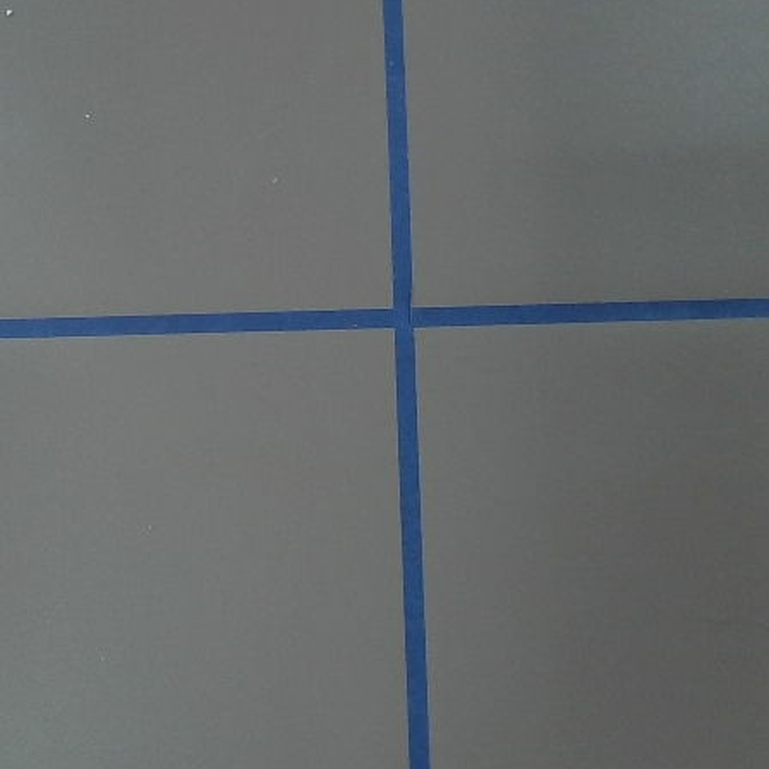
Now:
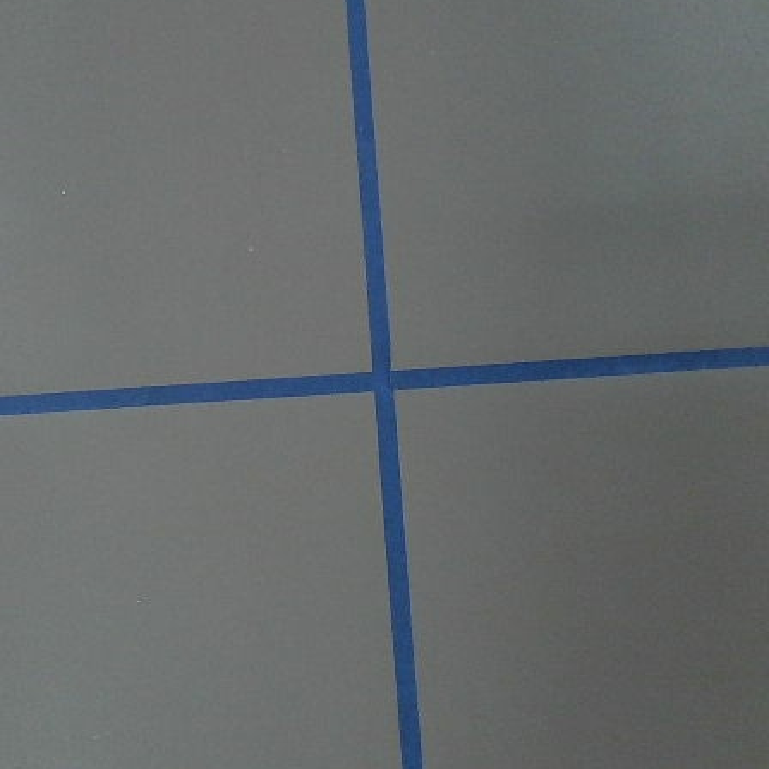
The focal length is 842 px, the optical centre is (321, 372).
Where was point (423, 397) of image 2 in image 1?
[443, 335]
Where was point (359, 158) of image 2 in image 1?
[388, 93]
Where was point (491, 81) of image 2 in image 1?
[524, 21]
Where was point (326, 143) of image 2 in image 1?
[355, 77]
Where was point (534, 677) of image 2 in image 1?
[544, 619]
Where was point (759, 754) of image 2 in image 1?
[765, 704]
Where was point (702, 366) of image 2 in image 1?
[725, 315]
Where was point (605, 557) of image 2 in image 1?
[619, 501]
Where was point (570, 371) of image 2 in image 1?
[592, 315]
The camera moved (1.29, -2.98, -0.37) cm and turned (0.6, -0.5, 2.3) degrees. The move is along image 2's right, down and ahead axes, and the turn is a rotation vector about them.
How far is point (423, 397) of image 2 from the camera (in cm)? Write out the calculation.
Match in image 1: (443, 335)
Lens distortion: small
Without the rotation = (443, 335) rotated by (-0.6, 0.5, -2.3) degrees = (449, 339)
Parallax in y = 339 - 397 = -58 px
Pixels from centre = 339 - 372 = -33 px
Depth = (focal length * move down - pixels from centre * move ahead) / parallax = (842 * (-2.98) - (-33) * (-0.37)) / (-58) = (-2509.16 - 12.21) / (-58) = -2521.37 / (-58) = 43.5 cm
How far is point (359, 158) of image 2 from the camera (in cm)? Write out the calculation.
Match in image 1: (388, 93)
Lens distortion: small
Without the rotation = (388, 93) rotated by (-0.6, 0.5, -2.3) degrees = (384, 100)
Parallax in y = 100 - 158 = -58 px
Pixels from centre = 100 - 372 = -272 px
Depth = (focal length * move down - pixels from centre * move ahead) / parallax = (842 * (-2.98) - (-272) * (-0.37)) / (-58) = (-2509.16 - 100.64) / (-58) = -2609.8 / (-58) = 45.0 cm
